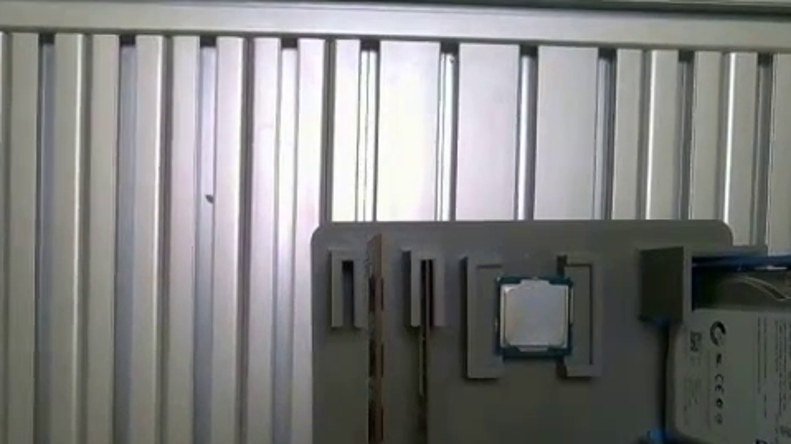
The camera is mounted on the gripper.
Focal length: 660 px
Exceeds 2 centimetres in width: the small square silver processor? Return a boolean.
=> True
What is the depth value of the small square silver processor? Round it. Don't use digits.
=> Thirty centimetres.
